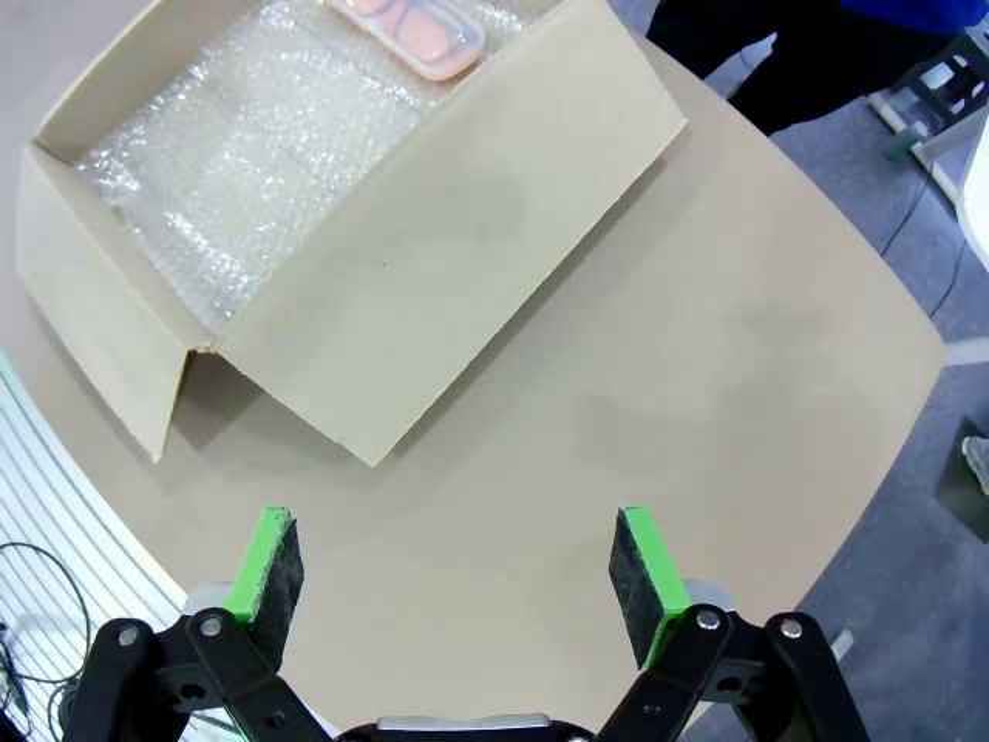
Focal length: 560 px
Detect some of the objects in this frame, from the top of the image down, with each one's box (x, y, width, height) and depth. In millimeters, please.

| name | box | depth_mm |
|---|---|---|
| open cardboard box | [17, 0, 668, 465] | 326 |
| clear bubble wrap | [77, 0, 482, 332] | 383 |

